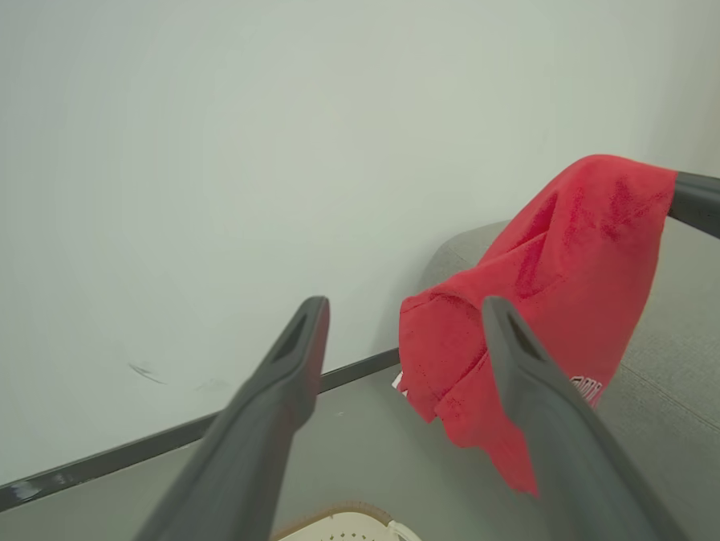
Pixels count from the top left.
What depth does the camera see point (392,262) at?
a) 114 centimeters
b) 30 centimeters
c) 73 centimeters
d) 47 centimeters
c) 73 centimeters

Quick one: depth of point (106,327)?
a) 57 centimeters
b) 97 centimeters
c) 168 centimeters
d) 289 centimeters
a) 57 centimeters

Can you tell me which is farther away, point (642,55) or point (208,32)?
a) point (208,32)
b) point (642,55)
b) point (642,55)

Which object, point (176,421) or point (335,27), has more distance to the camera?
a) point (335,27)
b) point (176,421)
b) point (176,421)

